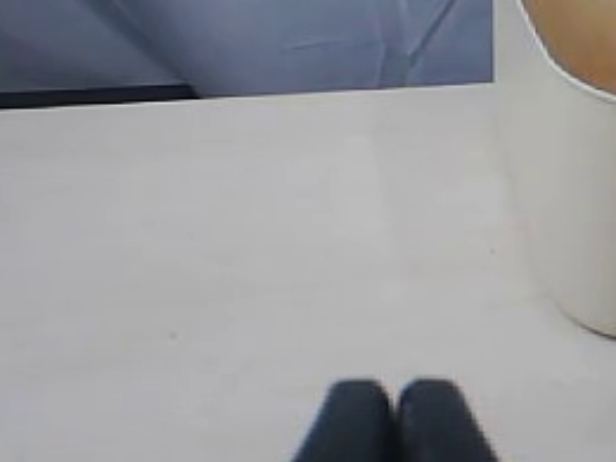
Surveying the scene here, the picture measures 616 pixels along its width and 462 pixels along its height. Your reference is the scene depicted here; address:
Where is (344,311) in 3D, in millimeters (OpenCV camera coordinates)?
(18, 40, 584)

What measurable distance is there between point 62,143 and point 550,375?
330mm

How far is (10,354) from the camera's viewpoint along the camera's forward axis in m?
0.571

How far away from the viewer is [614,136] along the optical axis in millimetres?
476

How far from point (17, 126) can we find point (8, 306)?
0.164m

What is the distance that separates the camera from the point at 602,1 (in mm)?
688

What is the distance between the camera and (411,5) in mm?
874

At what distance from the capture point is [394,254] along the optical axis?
24.26 inches

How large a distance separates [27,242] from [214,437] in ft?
0.579

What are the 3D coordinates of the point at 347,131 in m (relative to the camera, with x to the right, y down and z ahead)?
(0.024, -0.061, 0.708)

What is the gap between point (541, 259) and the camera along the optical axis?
0.577m

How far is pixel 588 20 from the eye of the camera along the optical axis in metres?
0.694

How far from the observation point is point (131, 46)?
39.85 inches

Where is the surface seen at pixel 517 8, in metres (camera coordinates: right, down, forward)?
(0.099, -0.105, 0.539)

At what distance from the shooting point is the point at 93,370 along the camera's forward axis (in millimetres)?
560

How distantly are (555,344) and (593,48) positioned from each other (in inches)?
8.93
